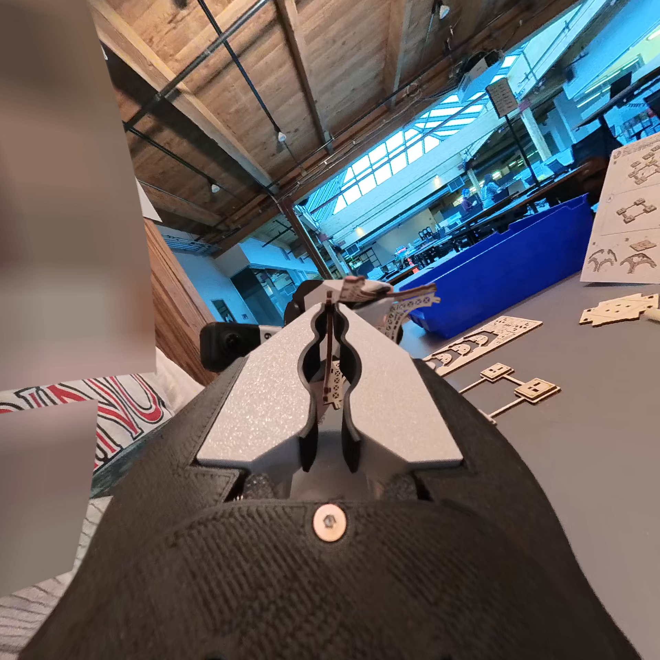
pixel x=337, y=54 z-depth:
340 centimetres
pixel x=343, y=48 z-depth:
336 centimetres
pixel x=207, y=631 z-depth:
4 centimetres
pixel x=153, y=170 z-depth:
346 centimetres
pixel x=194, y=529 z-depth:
5 centimetres
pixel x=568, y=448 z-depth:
18 centimetres
